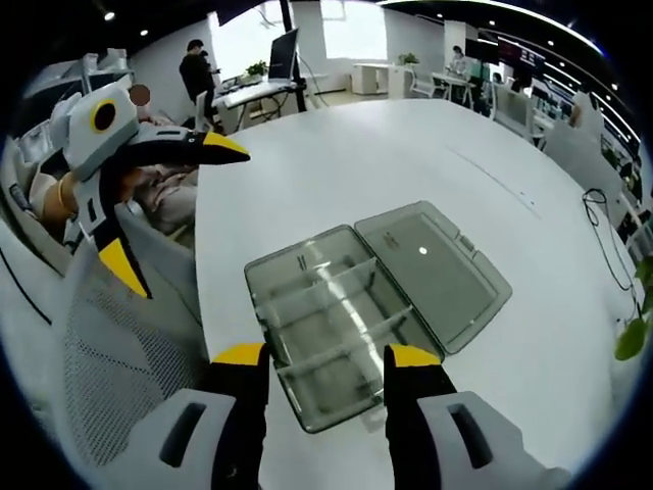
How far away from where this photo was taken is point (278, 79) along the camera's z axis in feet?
2.213

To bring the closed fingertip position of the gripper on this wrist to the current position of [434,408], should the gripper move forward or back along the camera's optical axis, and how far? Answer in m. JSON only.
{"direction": "back", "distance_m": 0.078}

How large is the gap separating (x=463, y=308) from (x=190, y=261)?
1.120 feet

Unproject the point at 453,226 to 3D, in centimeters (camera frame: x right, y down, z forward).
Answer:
(14.9, -2.8, 22.3)

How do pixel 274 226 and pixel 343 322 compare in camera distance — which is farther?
pixel 274 226

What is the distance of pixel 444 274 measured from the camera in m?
0.191

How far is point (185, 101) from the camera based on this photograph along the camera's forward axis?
2402 millimetres

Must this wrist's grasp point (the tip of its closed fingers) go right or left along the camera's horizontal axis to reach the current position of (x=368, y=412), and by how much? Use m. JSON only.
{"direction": "right", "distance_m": 0.031}

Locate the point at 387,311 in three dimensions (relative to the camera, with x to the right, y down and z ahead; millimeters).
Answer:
(58, 60, 197)

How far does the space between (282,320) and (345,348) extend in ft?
0.225

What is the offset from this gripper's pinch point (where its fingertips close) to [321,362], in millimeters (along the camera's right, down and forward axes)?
(-9, 40, 49)

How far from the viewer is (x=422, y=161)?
1.226ft

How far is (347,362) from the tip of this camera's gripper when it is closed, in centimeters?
6.3

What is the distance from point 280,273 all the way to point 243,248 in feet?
0.280

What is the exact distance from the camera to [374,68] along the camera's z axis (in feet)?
10.242

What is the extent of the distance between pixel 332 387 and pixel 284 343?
6.2 cm

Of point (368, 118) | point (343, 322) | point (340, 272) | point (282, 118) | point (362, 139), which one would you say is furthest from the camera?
point (282, 118)

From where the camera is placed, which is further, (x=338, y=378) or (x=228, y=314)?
(x=228, y=314)

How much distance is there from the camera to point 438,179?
33.5 centimetres

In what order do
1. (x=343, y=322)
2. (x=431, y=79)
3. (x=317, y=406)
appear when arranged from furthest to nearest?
(x=431, y=79), (x=343, y=322), (x=317, y=406)

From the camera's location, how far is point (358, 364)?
0.561 ft

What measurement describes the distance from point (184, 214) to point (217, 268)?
0.794 meters

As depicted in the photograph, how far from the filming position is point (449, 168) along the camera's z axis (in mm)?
355

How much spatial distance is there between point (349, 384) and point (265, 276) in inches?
5.16

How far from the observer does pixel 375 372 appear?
0.542 feet

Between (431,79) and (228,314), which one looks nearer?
(228,314)

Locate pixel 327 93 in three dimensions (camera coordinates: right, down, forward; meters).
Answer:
(-0.006, -3.426, 3.842)
